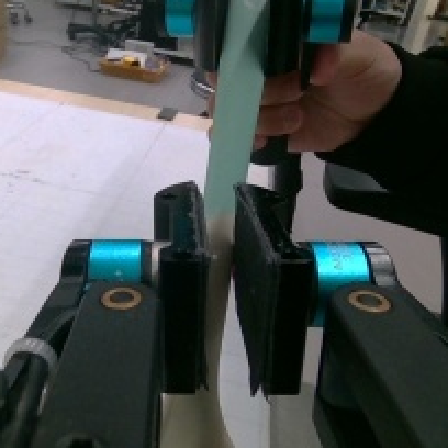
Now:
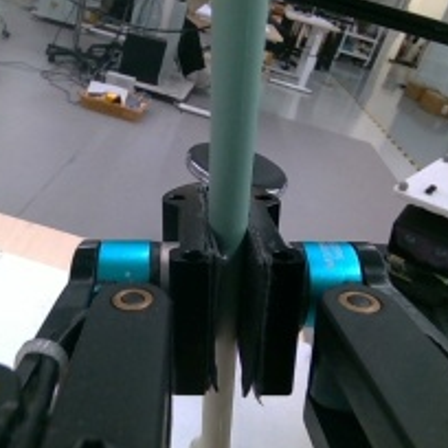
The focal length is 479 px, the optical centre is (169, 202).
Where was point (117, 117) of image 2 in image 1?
[136, 80]
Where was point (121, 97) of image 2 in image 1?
[140, 60]
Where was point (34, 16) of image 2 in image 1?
[55, 3]
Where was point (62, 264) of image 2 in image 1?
[22, 95]
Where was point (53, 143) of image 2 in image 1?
hidden
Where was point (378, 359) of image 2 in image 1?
on the gripper
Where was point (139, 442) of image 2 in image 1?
on the gripper
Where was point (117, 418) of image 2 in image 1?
on the gripper
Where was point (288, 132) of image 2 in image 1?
hidden
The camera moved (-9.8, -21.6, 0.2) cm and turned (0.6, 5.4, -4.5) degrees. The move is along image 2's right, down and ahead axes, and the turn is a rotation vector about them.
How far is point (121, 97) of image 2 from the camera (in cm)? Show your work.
Match in image 1: (140, 60)
Lens distortion: small
Without the rotation = (140, 60) rotated by (-0.6, -5.4, 4.5) degrees = (106, 61)
Disparity in y = 61 - 97 = -36 px
Pixels from centre = 61 - 202 = -141 px
Depth = (focal length * move down - pixels from centre * move ahead) / disparity = (479 * (-21.6) - (-141) * 0.2) / (-36) = (-10346.4 - (-28.2)) / (-36) = -10318.2 / (-36) = 286.6 cm
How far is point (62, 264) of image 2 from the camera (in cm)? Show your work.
Match in image 1: (22, 95)
Lens distortion: small
Without the rotation = (22, 95) rotated by (-0.6, -5.4, 4.5) degrees = (-19, 83)
Disparity in y = 83 - 264 = -181 px
Pixels from centre = 83 - 202 = -119 px
Depth = (focal length * move down - pixels from centre * move ahead) / disparity = (479 * (-21.6) - (-119) * 0.2) / (-181) = (-10346.4 - (-23.8)) / (-181) = -10322.6 / (-181) = 57.0 cm
